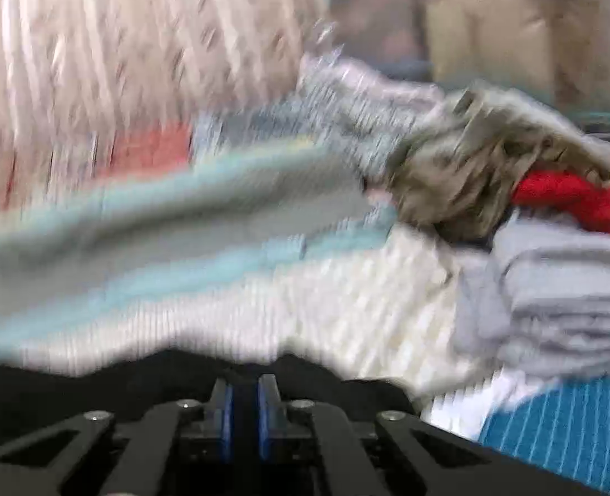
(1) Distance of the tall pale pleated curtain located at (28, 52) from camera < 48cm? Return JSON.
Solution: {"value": false}
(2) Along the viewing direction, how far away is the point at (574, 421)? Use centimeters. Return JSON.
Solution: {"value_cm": 22.0}
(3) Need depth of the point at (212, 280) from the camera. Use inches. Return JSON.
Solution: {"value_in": 20.5}
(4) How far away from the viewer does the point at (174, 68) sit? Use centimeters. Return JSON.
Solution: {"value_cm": 128.2}
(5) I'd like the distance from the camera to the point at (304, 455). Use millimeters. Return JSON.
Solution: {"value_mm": 83}
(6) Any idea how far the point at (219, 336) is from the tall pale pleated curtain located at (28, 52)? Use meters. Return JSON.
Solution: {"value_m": 1.283}
